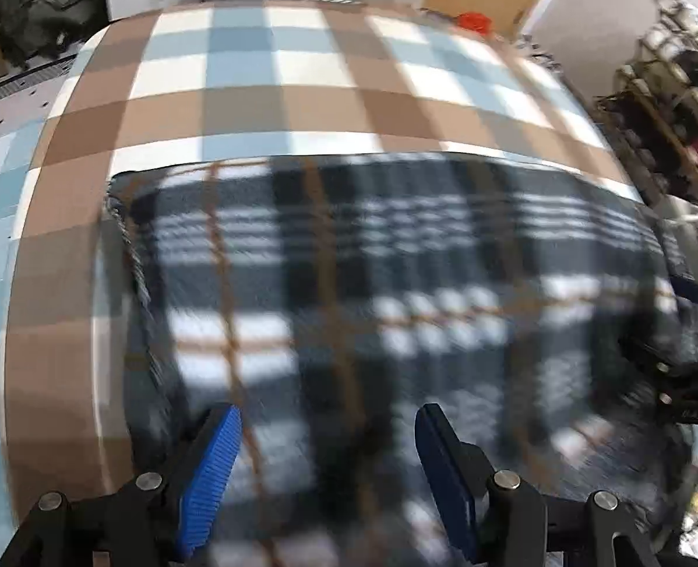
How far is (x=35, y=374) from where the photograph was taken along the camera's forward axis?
109mm

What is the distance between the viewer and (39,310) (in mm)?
121

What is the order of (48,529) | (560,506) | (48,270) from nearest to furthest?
1. (48,529)
2. (560,506)
3. (48,270)

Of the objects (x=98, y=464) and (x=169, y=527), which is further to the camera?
(x=98, y=464)

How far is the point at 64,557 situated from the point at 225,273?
109mm

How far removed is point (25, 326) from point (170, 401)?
0.299 ft

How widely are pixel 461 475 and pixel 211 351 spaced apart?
9.2cm

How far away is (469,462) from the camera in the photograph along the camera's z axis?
83 mm

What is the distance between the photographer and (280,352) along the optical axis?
0.414 ft

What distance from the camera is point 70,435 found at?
0.105 m

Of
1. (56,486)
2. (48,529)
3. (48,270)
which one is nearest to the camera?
(48,529)

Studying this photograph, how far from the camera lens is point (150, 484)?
6.6cm

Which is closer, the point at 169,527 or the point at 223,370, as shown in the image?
the point at 169,527

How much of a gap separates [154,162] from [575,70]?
2014 mm

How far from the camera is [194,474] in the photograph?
74mm

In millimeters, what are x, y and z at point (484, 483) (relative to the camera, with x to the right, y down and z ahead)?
(35, 48, 74)

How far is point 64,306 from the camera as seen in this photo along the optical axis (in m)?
0.126

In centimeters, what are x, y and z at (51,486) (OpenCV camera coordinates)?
(-12.4, 8.1, 9.2)

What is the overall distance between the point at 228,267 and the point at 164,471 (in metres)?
0.079

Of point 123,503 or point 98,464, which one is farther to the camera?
point 98,464

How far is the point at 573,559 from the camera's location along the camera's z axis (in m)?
0.052

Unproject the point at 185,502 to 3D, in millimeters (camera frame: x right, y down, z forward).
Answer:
(-37, 49, 64)
